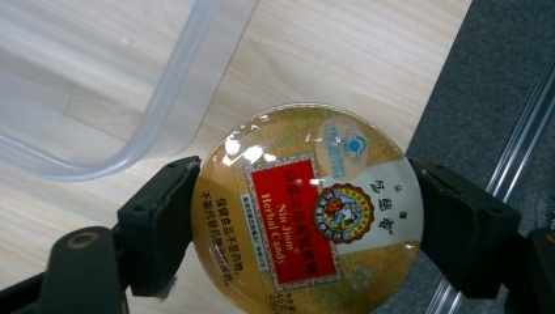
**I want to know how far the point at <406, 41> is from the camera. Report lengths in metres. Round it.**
0.22

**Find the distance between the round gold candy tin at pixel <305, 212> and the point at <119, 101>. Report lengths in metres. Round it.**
0.19

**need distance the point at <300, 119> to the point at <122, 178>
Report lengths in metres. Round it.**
0.19

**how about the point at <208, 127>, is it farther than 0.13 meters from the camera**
yep

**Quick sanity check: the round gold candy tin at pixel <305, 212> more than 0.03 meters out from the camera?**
yep

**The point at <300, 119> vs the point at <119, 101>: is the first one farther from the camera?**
nope

